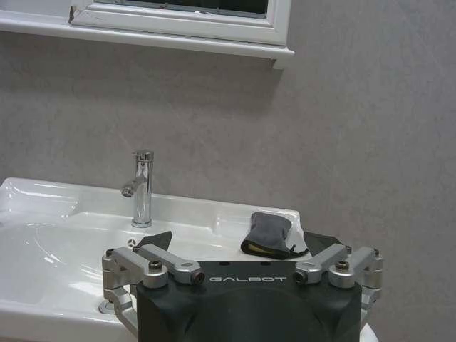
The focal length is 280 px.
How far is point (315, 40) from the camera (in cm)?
70.0
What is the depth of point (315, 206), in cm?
75.3
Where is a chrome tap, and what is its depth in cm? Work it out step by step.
Location: (142, 187)
Edge pixels: (135, 226), (137, 152)
Span in pixels = sqrt((137 - 135)^2 + (226 - 152)^2) = 74 px
Real span ≈ 18.9 cm
Depth = focal length * real span / span in pixels = 280 * 18.9 / 74 = 71.5 cm
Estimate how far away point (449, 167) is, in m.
0.726
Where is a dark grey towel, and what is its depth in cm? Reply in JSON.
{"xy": [266, 234], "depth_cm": 60.7}
